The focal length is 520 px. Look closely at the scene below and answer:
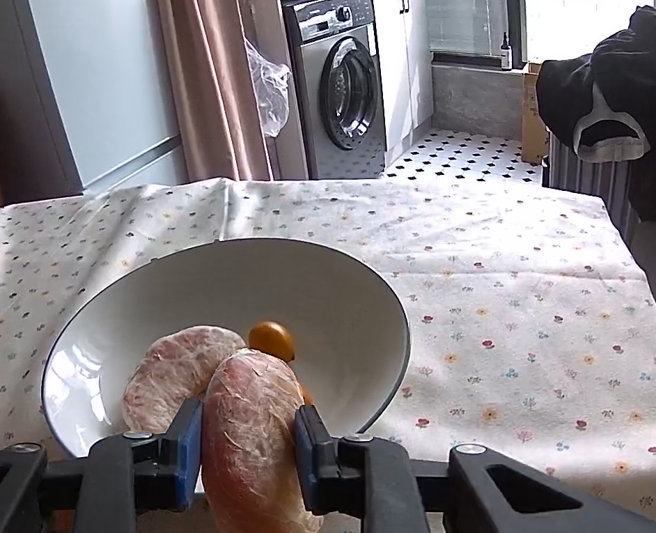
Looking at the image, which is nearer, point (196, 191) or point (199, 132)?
point (196, 191)

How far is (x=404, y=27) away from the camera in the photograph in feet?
7.561

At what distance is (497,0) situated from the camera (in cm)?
243.2

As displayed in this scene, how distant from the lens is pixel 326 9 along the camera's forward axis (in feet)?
5.566

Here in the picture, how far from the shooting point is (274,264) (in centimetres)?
35.4

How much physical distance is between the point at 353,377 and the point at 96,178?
0.982 meters

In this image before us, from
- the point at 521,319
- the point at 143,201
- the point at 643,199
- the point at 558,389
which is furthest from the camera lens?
the point at 643,199

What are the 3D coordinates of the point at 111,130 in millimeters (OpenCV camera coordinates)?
(-482, -314, 1075)

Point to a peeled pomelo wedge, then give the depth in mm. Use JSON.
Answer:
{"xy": [256, 449], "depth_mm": 119}

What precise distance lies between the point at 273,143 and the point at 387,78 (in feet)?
2.747

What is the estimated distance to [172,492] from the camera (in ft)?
0.289

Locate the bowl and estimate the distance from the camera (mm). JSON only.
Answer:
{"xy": [169, 275], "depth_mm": 350}

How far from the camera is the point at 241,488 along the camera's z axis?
0.113m

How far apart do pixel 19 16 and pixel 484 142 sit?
2289mm

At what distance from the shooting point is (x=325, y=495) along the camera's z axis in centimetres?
9.2

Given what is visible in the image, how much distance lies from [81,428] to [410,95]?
250.4cm

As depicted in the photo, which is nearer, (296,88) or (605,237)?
(605,237)

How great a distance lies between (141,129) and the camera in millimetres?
1156

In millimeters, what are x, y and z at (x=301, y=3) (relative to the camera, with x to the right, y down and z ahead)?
(-62, -872, 1569)
